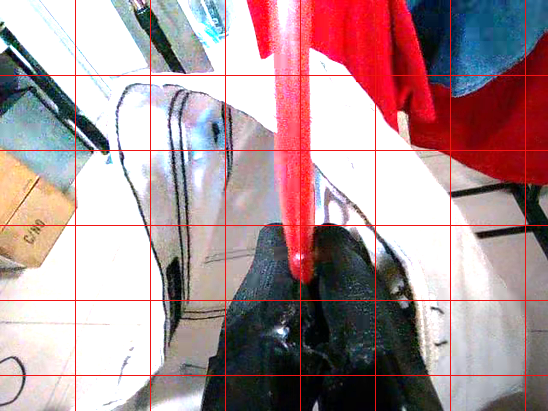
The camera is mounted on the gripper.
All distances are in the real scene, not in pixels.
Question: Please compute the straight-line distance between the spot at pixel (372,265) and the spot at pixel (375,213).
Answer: about 0.4 inches

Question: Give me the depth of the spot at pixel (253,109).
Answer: about 3.2 inches

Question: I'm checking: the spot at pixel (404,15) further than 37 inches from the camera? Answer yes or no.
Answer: no

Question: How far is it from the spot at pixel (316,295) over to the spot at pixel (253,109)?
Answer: about 1.7 inches

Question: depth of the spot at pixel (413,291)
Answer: about 2.8 inches

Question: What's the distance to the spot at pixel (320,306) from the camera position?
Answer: about 2.5 inches

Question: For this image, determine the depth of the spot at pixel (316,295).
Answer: about 2.5 inches

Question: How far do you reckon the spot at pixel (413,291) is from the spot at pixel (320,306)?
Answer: about 0.9 inches

